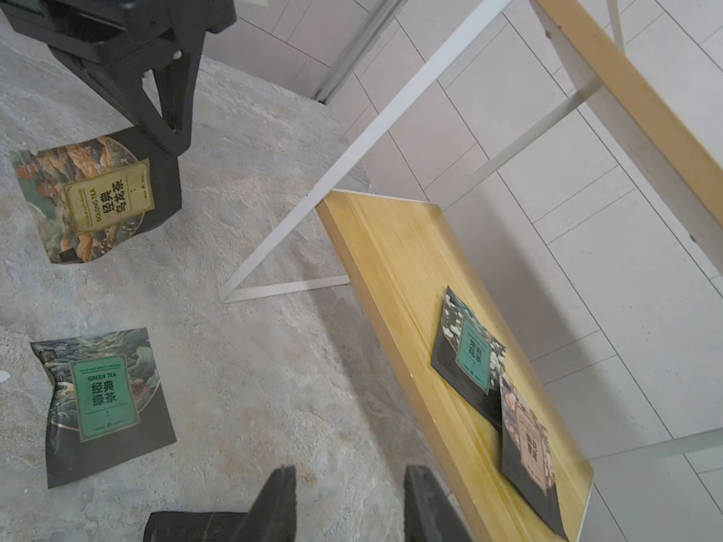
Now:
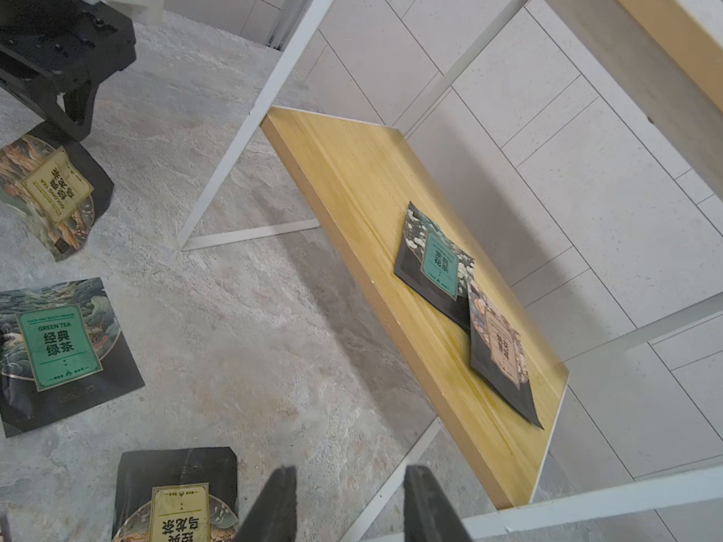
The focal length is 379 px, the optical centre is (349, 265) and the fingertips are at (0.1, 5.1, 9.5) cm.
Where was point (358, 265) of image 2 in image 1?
[398, 355]
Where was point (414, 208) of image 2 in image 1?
[451, 293]
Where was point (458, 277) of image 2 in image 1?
[490, 368]
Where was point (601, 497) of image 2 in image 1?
out of view
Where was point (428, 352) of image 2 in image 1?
[458, 447]
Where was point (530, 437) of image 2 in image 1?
out of view
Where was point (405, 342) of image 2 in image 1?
[435, 435]
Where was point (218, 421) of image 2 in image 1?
[240, 484]
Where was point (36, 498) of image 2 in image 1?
out of view
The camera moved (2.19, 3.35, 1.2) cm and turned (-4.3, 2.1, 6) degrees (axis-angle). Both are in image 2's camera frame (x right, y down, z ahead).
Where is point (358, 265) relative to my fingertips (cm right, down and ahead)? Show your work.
Same point in image 1: (398, 355)
Lens distortion: small, but non-square pixels can throw off triangulation
Depth ≈ 24.1 cm
Right of the camera = (x − centre x) × depth / focal length = (358 − 349) × 24.1 / 379 = 0.6 cm
Down from the camera = (y − centre y) × depth / focal length = (265 − 265) × 24.1 / 379 = 0.0 cm
From the fingertips = (right, down, depth) − fingertips = (0.6, 0.0, 24.1) − (0.1, 5.1, 9.5) = (0.5, -5.1, 14.6) cm
Between the fingers? no
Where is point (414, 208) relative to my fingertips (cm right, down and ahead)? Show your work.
Same point in image 1: (451, 293)
Lens distortion: small, but non-square pixels can throw off triangulation
Depth ≈ 32.5 cm
Right of the camera ≈ 5.5 cm
Down from the camera ≈ -4.6 cm
From the fingertips = (right, down, depth) − fingertips = (5.5, -4.6, 32.5) − (0.1, 5.1, 9.5) = (5.4, -9.7, 23.0) cm
Between the fingers? no
